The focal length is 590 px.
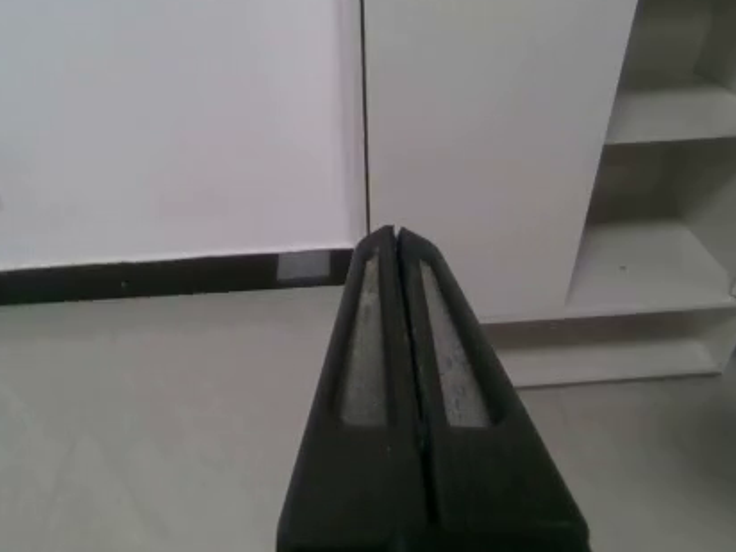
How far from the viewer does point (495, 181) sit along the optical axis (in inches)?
21.03

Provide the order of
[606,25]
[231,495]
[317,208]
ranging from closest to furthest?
[606,25]
[231,495]
[317,208]

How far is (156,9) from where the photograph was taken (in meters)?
0.63

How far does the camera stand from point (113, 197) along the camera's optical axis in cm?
75.8

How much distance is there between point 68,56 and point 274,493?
54.6cm

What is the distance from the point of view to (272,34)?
660mm

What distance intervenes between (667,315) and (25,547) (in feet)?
2.65

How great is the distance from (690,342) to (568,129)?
41.5cm

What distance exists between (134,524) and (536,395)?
48.6cm

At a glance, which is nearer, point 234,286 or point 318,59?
point 318,59

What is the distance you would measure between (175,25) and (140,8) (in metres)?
0.04

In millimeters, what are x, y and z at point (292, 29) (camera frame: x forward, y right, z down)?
(658, -88, -283)

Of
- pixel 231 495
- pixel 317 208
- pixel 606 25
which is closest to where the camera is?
pixel 606 25

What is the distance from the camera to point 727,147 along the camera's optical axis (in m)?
0.67

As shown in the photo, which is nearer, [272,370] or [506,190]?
[506,190]

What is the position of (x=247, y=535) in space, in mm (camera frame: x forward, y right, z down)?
(592, -125, 266)

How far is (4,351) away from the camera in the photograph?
30.20 inches

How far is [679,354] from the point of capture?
760 mm

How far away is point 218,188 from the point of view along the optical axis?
0.77 meters

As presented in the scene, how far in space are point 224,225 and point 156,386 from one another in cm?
23.3

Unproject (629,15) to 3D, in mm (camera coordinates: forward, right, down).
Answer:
(456, 205, -205)

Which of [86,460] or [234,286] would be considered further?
[234,286]

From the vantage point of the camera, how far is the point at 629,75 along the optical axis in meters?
0.71
